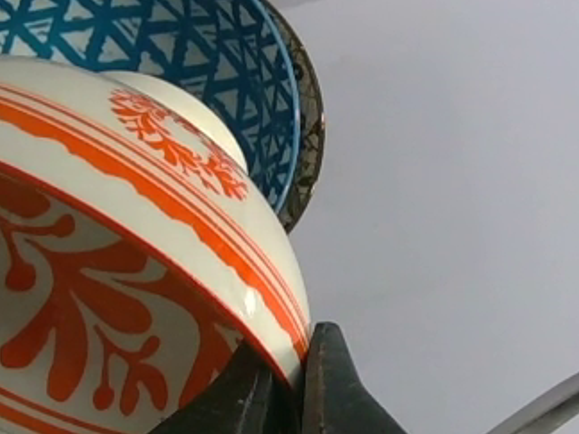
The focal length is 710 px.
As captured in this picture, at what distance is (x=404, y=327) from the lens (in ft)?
2.212

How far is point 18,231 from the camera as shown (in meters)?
0.169

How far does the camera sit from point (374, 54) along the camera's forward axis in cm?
67.0

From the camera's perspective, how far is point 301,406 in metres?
0.109

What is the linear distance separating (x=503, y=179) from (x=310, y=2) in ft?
0.813

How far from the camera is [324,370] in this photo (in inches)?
4.28

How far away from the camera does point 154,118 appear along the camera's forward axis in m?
0.123

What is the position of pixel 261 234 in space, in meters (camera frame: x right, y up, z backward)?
(-0.005, -0.003, -0.124)

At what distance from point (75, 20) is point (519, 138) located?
49.7 cm

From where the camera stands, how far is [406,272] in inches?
26.46

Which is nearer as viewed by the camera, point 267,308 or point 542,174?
point 267,308

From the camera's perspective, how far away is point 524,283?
647 millimetres

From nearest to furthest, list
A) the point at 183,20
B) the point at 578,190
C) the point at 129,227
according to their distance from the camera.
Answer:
the point at 129,227 < the point at 183,20 < the point at 578,190

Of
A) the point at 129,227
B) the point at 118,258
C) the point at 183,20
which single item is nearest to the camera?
the point at 129,227

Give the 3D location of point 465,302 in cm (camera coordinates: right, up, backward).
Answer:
(16.8, -8.2, -66.0)

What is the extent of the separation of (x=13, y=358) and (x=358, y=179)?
1.733 ft

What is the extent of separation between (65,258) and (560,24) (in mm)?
578

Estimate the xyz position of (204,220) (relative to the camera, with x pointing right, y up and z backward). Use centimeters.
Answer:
(-1.3, -0.1, -11.3)

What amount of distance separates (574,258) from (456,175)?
0.132 m

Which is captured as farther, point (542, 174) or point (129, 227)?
point (542, 174)

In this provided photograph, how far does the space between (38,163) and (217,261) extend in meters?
0.030

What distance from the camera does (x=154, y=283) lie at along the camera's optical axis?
16.3cm

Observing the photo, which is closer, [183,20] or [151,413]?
[151,413]
